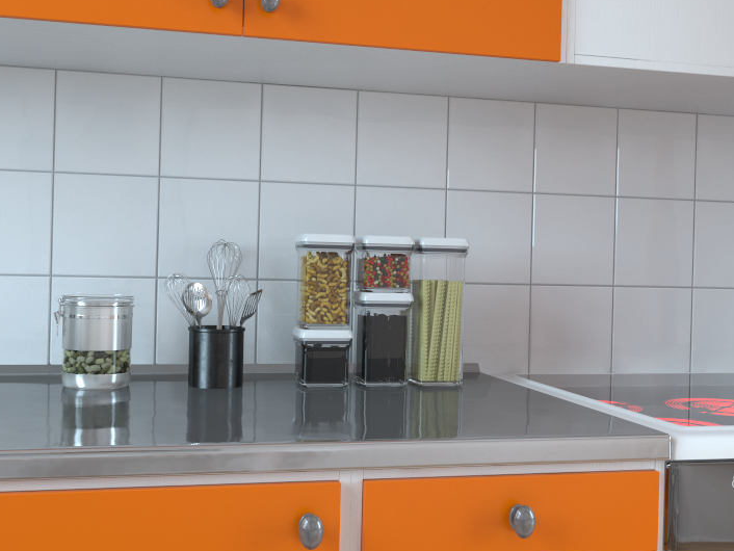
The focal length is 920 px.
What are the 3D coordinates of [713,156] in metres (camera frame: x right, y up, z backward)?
(0.74, 0.26, -1.99)

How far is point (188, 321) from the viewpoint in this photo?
155 cm

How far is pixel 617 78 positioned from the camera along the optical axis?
1.63 metres

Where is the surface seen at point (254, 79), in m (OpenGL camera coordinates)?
(-0.21, 0.36, -1.70)

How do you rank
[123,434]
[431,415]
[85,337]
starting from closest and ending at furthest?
[123,434]
[431,415]
[85,337]

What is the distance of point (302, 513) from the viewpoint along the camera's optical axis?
109 centimetres

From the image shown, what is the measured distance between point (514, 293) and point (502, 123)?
346mm

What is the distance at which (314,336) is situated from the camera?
1.55m

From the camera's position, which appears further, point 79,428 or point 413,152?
point 413,152

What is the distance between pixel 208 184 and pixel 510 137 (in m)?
0.62

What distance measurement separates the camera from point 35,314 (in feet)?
5.38

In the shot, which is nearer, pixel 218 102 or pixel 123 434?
pixel 123 434

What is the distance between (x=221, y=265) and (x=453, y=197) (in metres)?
0.48

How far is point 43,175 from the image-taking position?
5.37 feet

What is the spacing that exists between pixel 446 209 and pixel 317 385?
19.2 inches

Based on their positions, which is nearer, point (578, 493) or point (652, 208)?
point (578, 493)

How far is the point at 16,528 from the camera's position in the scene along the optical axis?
1.01 m

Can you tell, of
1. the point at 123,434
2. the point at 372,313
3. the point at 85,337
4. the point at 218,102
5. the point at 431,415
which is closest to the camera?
the point at 123,434

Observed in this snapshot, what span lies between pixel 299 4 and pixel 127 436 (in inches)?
27.3

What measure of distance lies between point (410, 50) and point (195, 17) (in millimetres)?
335

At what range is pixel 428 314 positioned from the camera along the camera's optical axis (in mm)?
1611

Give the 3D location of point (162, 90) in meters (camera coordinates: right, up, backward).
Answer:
(-0.38, 0.34, -1.69)

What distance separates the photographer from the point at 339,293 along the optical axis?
5.14 ft
